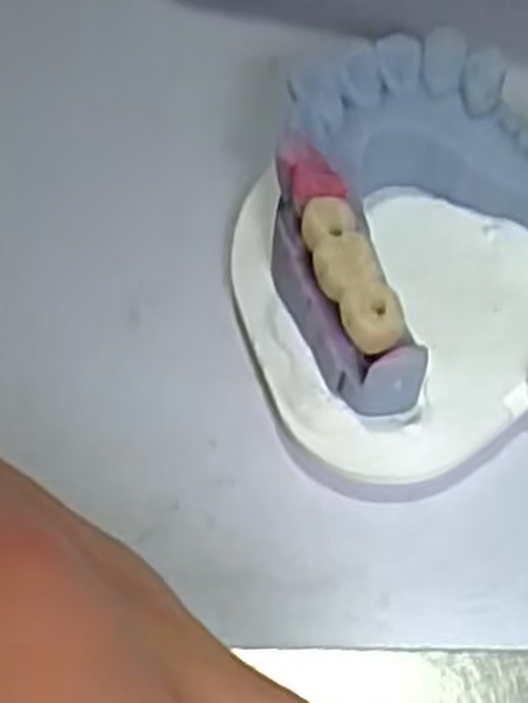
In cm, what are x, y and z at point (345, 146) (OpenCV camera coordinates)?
(1.4, -3.3, 17.1)

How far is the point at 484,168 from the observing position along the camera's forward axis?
0.579 ft

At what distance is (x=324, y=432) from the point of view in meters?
0.164

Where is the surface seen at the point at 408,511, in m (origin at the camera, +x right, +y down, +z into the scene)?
(0.024, 0.027, 0.164)

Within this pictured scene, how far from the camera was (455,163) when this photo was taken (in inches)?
6.99

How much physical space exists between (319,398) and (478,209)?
4.6 centimetres

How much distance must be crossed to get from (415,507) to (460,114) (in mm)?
66

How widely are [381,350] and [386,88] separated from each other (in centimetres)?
4.9

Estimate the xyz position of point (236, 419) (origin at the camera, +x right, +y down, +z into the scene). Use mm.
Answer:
(-4, 12, 174)

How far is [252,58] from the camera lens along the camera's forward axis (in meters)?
0.216

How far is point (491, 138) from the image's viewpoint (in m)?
0.175

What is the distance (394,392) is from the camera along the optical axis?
15.8 cm

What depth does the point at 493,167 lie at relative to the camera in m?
0.176

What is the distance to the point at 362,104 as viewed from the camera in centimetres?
17.5

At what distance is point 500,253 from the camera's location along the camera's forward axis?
6.96 inches

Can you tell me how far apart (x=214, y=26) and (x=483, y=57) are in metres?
0.072

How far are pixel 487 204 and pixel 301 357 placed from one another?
0.043m
